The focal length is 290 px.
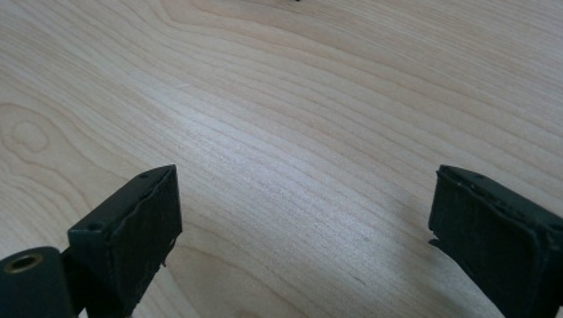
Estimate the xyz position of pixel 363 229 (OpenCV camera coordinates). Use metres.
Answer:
(0.031, 0.027, 0.111)

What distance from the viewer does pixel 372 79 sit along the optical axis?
0.447ft

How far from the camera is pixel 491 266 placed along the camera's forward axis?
0.067m

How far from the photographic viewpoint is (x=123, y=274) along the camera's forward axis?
62 millimetres

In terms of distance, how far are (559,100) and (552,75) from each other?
1.3 cm

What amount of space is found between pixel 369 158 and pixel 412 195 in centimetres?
2.2

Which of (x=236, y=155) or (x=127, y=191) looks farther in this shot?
(x=236, y=155)

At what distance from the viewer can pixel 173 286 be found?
10.9 centimetres

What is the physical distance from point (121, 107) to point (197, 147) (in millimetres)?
48

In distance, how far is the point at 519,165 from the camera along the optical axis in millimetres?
114

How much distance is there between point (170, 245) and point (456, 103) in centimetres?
12.7

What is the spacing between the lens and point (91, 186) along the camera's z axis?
0.422 feet

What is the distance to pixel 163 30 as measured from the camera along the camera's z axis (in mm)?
162

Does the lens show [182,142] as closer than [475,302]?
No

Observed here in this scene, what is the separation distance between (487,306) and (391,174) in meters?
0.054

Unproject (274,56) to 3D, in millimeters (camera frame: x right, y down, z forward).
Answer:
(-3, -52, 147)

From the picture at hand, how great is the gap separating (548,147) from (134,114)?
0.182 metres

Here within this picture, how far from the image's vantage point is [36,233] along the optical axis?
0.123 meters

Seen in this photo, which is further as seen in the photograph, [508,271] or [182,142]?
[182,142]

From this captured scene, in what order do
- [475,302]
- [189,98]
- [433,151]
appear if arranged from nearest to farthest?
[475,302] < [433,151] < [189,98]

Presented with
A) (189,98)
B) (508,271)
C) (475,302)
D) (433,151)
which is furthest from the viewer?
(189,98)

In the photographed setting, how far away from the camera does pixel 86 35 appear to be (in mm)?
166

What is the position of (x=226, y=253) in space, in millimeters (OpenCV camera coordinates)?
(-21, 36, 112)
